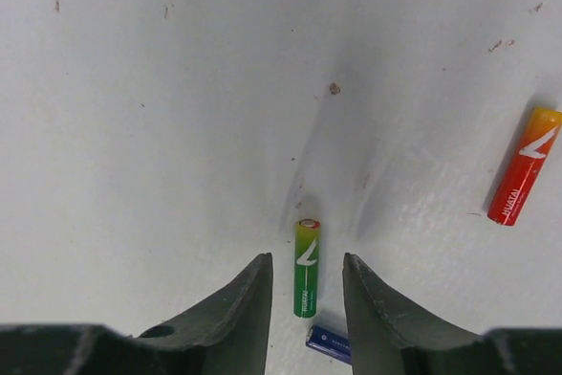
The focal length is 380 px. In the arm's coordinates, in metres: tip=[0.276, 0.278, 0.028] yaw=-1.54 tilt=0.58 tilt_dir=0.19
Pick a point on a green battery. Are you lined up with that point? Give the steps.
Green battery: at (306, 268)
Where the gripper would land: (307, 259)
Error right in the image: about 0.000 m
Error up in the image: about -0.005 m
Image right, in the arm's axes = (cos(yaw), sin(yaw)) = (cos(-1.54), sin(-1.54)) = (0.031, -1.000)
Image up, in the arm's axes = (-sin(yaw), cos(yaw)) = (1.000, 0.031)
Move = error right * image right + error up * image up = 0.000 * (0.031, -1.000) + (-0.005) * (1.000, 0.031) = (-0.005, 0.000) m
Target = tip + move = (0.276, 0.278) + (-0.005, 0.000) = (0.271, 0.278) m
Length of the move = sqrt((-0.005)^2 + 0.000^2) = 0.005 m
Lined up (within 0.02 m)? 0.005 < 0.02, so yes
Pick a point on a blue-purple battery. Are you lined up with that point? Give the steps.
Blue-purple battery: at (328, 342)
Where the gripper would land: (307, 259)
Error right in the image: about 0.009 m
Error up in the image: about -0.043 m
Image right, in the arm's axes = (cos(yaw), sin(yaw)) = (cos(-1.54), sin(-1.54)) = (0.031, -1.000)
Image up, in the arm's axes = (-sin(yaw), cos(yaw)) = (1.000, 0.031)
Move = error right * image right + error up * image up = 0.009 * (0.031, -1.000) + (-0.043) * (1.000, 0.031) = (-0.043, -0.010) m
Target = tip + move = (0.276, 0.278) + (-0.043, -0.010) = (0.233, 0.268) m
Length of the move = sqrt((-0.043)^2 + (-0.010)^2) = 0.044 m
Lined up (within 0.02 m)? 0.044 >= 0.02, so no
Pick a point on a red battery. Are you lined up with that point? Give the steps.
Red battery: at (521, 166)
Where the gripper would land: (307, 259)
Error right in the image: about 0.077 m
Error up in the image: about 0.039 m
Image right, in the arm's axes = (cos(yaw), sin(yaw)) = (cos(-1.54), sin(-1.54)) = (0.031, -1.000)
Image up, in the arm's axes = (-sin(yaw), cos(yaw)) = (1.000, 0.031)
Move = error right * image right + error up * image up = 0.077 * (0.031, -1.000) + 0.039 * (1.000, 0.031) = (0.041, -0.076) m
Target = tip + move = (0.276, 0.278) + (0.041, -0.076) = (0.317, 0.202) m
Length of the move = sqrt(0.041^2 + (-0.076)^2) = 0.086 m
Lined up (within 0.02 m)? 0.086 >= 0.02, so no
